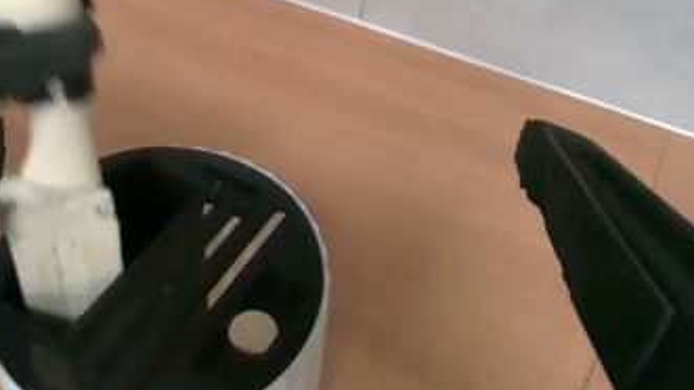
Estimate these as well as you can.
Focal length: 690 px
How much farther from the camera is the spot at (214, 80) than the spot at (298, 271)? Seen from the camera, the spot at (214, 80) lies further off than the spot at (298, 271) by about 40.7 centimeters.
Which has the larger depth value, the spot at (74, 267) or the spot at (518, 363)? Of the spot at (74, 267) and the spot at (518, 363), the one with the larger depth is the spot at (518, 363).
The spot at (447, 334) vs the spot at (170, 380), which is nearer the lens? Of the spot at (170, 380) and the spot at (447, 334), the one nearer the lens is the spot at (170, 380).
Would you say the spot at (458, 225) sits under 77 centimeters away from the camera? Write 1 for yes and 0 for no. 1
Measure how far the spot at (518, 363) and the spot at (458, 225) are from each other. The spot at (458, 225) lies at a distance from the spot at (518, 363) of about 12.6 centimeters.
